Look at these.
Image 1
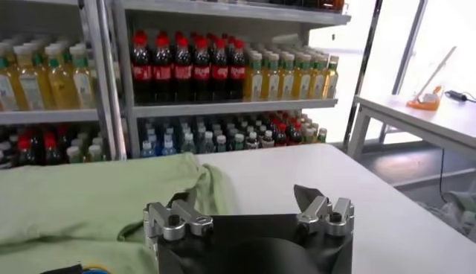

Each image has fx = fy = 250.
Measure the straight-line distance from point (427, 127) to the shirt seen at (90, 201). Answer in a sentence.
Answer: Point (427, 127) and the shirt seen at (90, 201) sit about 0.861 meters from each other.
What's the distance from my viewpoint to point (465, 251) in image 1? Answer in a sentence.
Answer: In camera coordinates, point (465, 251) in image 1 has a depth of 0.283 meters.
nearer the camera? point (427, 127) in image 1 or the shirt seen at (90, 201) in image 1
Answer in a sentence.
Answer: Measured from the camera, the closer of point (427, 127) in image 1 and the shirt seen at (90, 201) in image 1 is the shirt seen at (90, 201) in image 1.
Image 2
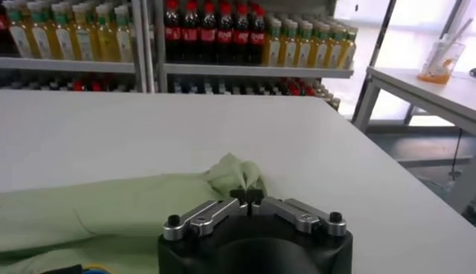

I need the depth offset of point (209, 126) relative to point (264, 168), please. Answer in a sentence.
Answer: The front-to-back separation from point (264, 168) back to point (209, 126) is 0.091 meters.
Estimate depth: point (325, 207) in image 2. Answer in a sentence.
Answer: From where the picture was taken, point (325, 207) in image 2 is about 0.294 meters away.
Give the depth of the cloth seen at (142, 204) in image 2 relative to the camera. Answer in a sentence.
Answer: The distance between the lens and the cloth seen at (142, 204) in image 2 is 0.260 meters.
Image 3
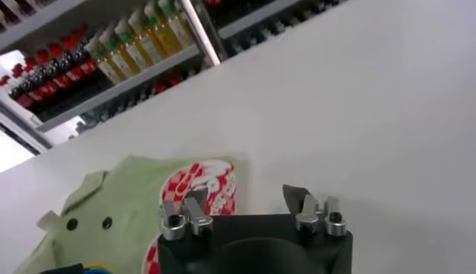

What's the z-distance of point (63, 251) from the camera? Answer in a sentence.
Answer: The z-distance from the camera to point (63, 251) is 0.318 meters.
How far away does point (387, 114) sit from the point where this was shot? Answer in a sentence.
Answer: The estimated depth of point (387, 114) from the camera is 0.275 meters.
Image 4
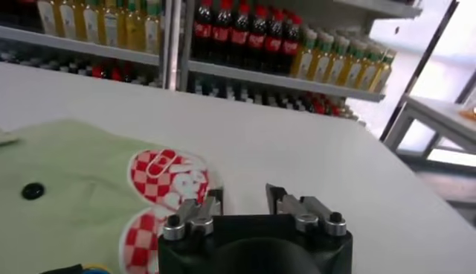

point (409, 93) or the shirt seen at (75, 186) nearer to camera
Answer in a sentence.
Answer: In the depth comparison of point (409, 93) and the shirt seen at (75, 186), the closer one is the shirt seen at (75, 186).
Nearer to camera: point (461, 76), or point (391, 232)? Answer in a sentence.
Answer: Measured from the camera, the closer of point (461, 76) and point (391, 232) is point (391, 232).
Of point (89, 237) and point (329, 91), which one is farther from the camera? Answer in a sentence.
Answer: Ranking point (329, 91) and point (89, 237) by depth, the farther comes out as point (329, 91).
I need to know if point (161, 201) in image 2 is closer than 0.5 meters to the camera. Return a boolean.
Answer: true
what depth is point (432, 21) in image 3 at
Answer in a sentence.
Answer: Relative to the camera, point (432, 21) in image 3 sits at a depth of 0.359 meters.
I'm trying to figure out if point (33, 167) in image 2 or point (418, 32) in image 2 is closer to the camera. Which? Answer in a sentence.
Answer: Of point (33, 167) in image 2 and point (418, 32) in image 2, nearest the camera position is point (33, 167) in image 2.
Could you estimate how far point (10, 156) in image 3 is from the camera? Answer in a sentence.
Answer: The distance between the camera and point (10, 156) in image 3 comes out to 2.023 meters.
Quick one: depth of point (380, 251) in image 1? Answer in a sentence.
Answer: Point (380, 251) in image 1 sits 0.274 meters from the camera.
